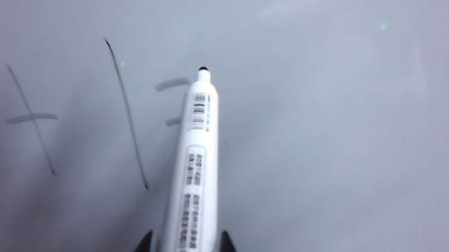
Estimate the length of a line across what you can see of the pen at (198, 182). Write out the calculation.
Real size ≈ 1.3 cm
Edge pixels: (172, 178), (217, 186)
Size in the image = √((217 − 172)² + (186 − 178)²) = 46 px
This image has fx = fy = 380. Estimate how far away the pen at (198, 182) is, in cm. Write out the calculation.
Distance = focal length × real size ÷ size in the image = 380 × 1.3 ÷ 46 = 10.7 cm
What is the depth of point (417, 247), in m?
0.23
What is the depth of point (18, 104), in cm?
31.4
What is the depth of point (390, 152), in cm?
20.9
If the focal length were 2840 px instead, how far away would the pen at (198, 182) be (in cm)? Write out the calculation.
Distance = focal length × real size ÷ size in the image = 2840 × 1.3 ÷ 46 = 80.3 cm
